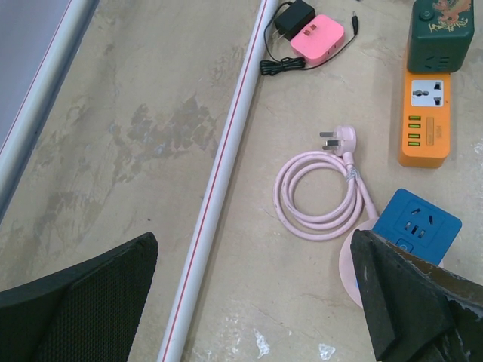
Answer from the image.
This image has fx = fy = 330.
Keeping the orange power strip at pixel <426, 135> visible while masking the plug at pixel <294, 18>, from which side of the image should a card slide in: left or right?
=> Left.
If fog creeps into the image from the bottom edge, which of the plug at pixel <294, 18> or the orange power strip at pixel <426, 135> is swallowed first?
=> The orange power strip.
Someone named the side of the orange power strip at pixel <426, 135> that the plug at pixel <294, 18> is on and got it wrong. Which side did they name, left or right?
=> Right.
